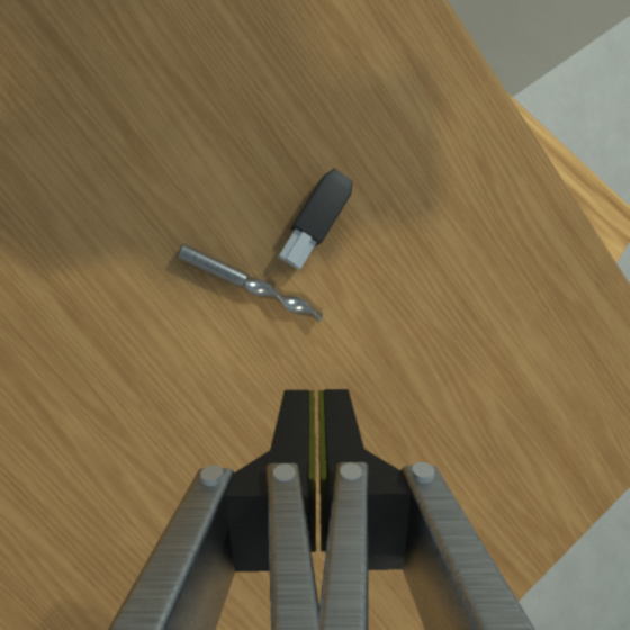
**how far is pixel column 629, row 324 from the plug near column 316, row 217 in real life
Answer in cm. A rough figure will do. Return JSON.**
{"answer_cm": 19}

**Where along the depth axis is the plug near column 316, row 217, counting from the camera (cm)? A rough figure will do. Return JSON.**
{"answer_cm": 22}

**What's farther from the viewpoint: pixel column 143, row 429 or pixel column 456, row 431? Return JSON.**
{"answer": "pixel column 456, row 431"}

